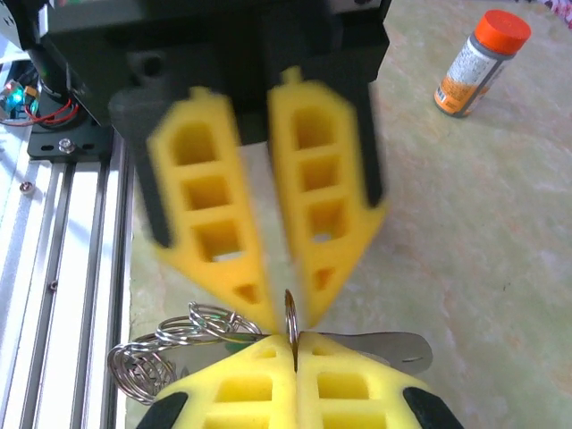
<question>Compare the depth of the surface at [417, 309] and the surface at [528, 206]; which is closer to the camera?</question>
<answer>It looks like the surface at [417, 309] is nearer.</answer>
<question>how far away is the surface at [283, 164] from the camera in this shot</question>
<answer>Maybe 0.087 meters.</answer>
<question>Which is nearer to us in this shot, the surface at [130, 283] or the surface at [171, 169]?</question>
<answer>That's the surface at [171, 169].</answer>
